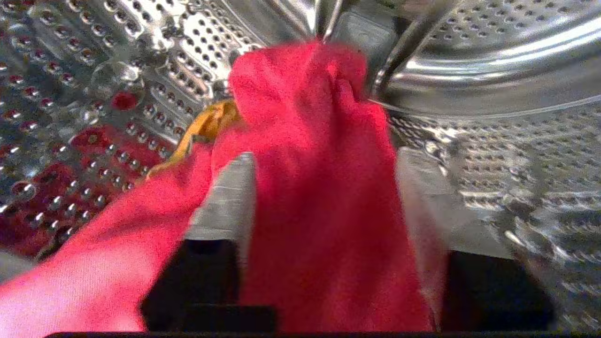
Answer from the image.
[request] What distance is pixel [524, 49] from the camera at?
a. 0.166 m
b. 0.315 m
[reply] b.
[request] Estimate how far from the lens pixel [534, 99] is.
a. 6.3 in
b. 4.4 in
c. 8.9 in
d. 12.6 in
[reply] d.
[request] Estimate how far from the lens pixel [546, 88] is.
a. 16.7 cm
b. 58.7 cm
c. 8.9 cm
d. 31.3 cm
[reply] d.
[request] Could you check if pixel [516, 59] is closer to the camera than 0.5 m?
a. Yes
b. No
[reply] a.
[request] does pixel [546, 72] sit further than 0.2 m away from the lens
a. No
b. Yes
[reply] b.
